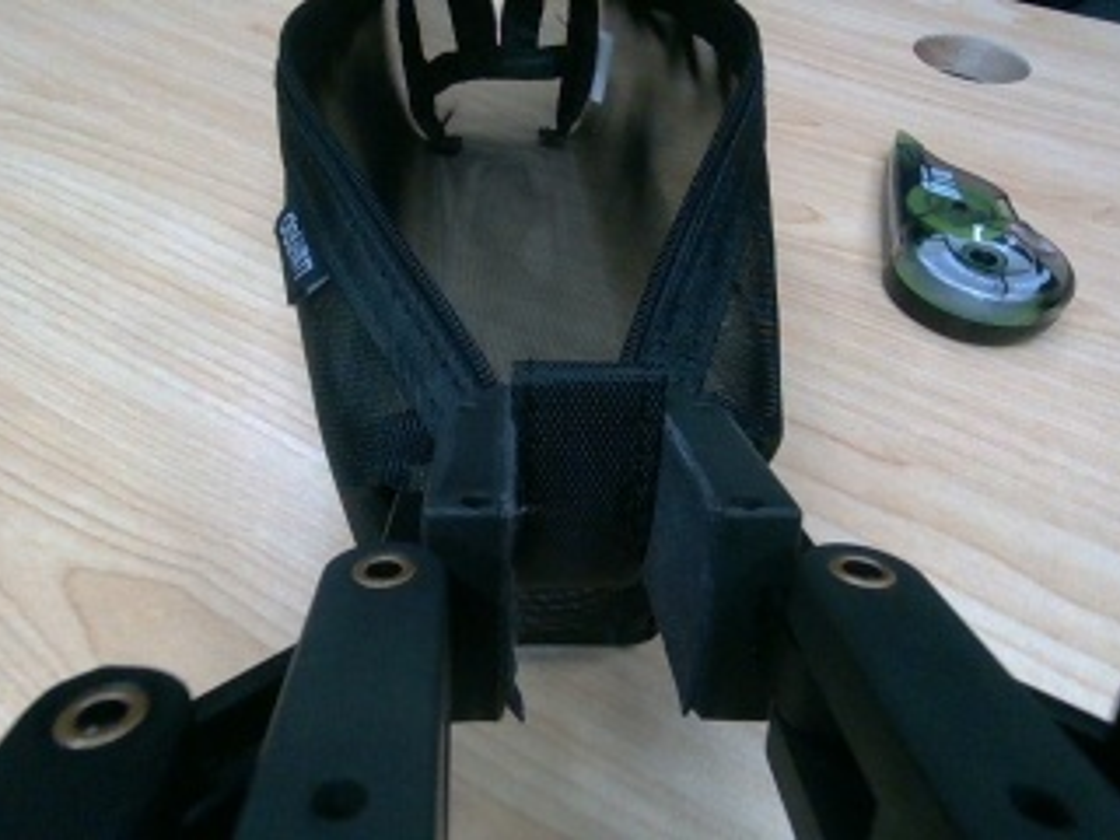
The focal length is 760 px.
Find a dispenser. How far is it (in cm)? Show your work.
Pixel: (974, 239)
Opposite edges: (890, 214), (1059, 314)
Apparent span = sqrt((1059 - 890)^2 + (314 - 214)^2) = 196 px
True span ≈ 5.7 cm
Depth = focal length * true span / apparent span = 760 * 5.7 / 196 = 22.1 cm
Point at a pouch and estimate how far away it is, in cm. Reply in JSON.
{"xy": [533, 225], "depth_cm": 24.0}
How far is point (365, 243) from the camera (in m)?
0.122
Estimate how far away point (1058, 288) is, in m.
0.214
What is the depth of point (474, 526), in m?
0.074
